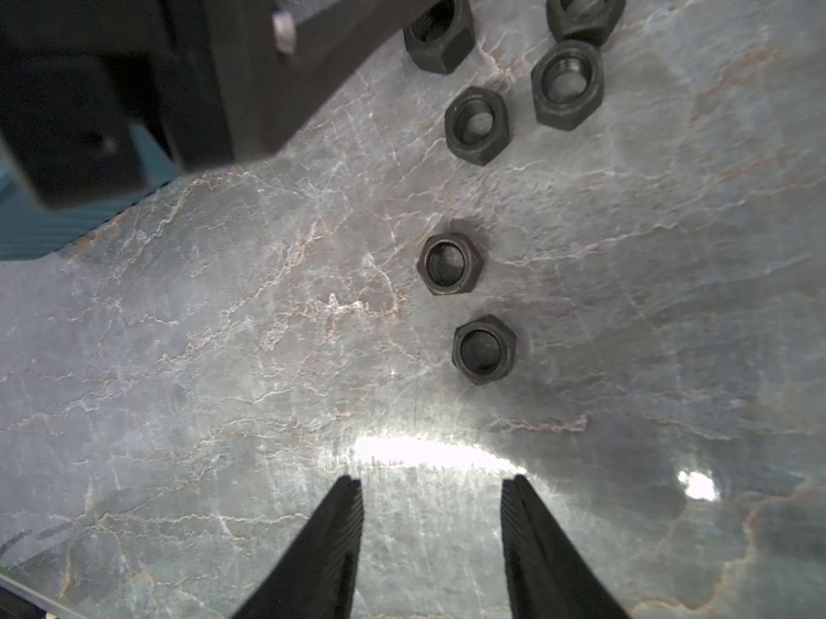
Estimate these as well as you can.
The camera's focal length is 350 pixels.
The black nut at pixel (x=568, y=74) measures two centimetres across.
